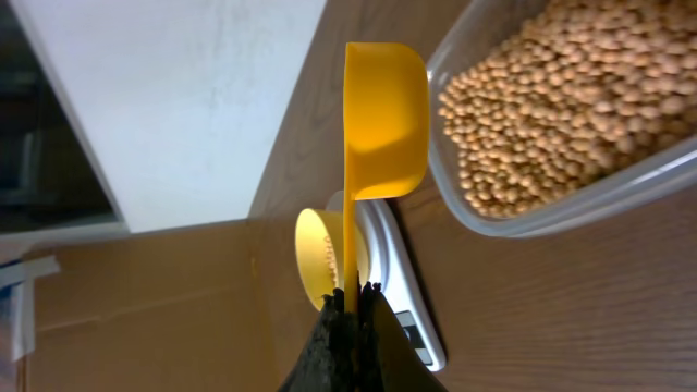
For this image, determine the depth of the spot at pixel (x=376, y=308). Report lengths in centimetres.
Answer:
7.9
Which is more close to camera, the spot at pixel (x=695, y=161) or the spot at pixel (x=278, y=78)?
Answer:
spot at pixel (x=695, y=161)
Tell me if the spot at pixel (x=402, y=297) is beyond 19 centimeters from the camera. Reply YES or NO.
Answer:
YES
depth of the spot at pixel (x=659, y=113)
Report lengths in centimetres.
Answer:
14.2
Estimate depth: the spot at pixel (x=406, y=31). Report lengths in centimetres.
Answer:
34.6
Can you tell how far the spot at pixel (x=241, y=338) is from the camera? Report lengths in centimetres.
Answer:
106.2
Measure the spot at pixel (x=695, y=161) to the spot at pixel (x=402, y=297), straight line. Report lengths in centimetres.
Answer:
27.9
